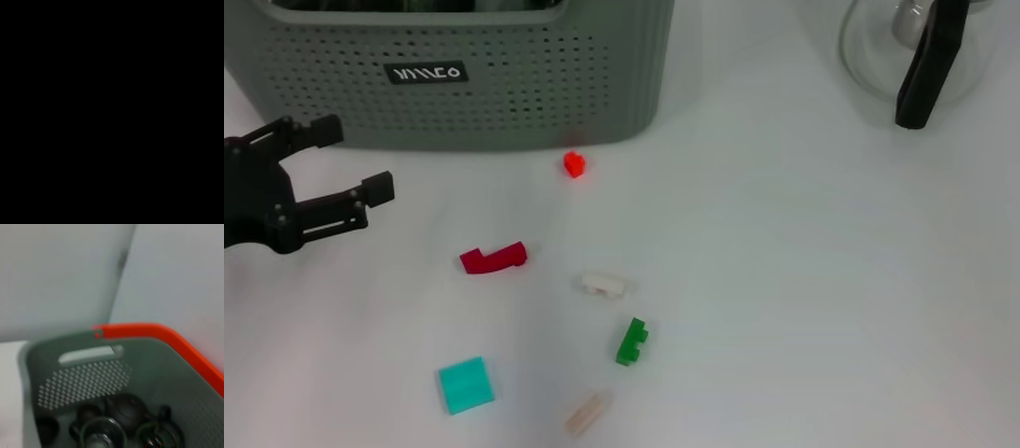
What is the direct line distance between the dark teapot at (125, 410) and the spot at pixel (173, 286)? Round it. 9 inches
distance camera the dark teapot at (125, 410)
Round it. 19 inches
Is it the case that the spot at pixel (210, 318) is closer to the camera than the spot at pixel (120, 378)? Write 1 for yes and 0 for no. 1
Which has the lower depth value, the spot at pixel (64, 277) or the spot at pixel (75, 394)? the spot at pixel (75, 394)
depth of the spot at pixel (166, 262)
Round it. 20 inches
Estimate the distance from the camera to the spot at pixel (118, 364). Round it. 19 inches
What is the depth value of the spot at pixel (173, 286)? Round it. 19 inches
